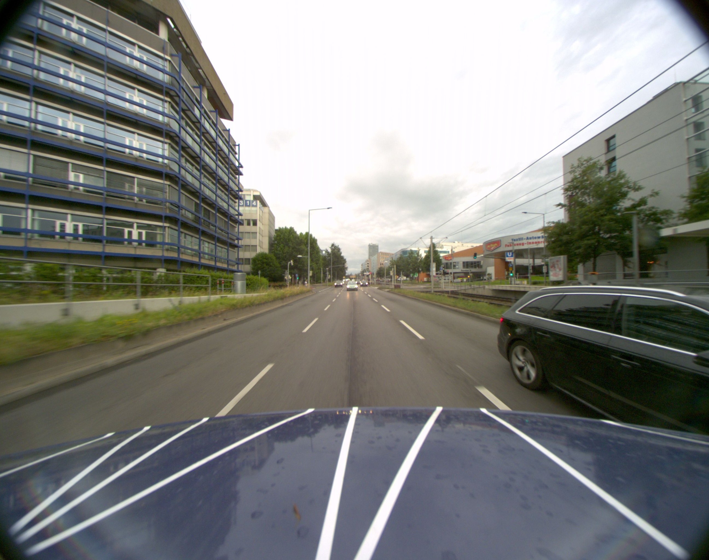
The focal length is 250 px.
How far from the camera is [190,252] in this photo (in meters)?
26.2

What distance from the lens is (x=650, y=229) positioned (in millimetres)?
24697

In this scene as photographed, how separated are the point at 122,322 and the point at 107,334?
1354 millimetres

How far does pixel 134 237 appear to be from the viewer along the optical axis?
20844 millimetres

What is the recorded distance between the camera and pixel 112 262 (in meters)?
20.0

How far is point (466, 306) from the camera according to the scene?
1254cm

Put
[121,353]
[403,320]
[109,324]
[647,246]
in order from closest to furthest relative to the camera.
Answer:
[121,353] < [109,324] < [403,320] < [647,246]

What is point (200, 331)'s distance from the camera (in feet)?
27.9

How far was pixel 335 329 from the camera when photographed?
28.8 feet

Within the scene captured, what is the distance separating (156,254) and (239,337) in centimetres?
1989

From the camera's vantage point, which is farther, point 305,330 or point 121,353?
point 305,330

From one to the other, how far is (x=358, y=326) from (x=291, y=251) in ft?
190

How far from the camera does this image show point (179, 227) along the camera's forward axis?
2280cm

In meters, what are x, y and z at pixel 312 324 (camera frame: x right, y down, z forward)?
(-1.70, 1.63, 9.73)

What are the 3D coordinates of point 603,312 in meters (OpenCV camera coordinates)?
(3.11, 0.37, 3.12)

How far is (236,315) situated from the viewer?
1125 cm

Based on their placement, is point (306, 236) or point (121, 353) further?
point (306, 236)

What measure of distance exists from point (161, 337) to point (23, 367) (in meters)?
2.81

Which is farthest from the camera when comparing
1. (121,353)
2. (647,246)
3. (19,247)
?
(647,246)

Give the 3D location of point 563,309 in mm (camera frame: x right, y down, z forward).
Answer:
(2533, 328, 3046)

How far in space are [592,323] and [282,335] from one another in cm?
729

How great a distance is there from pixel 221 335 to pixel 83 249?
19.8 metres

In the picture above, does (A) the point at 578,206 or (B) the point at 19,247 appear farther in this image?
(A) the point at 578,206
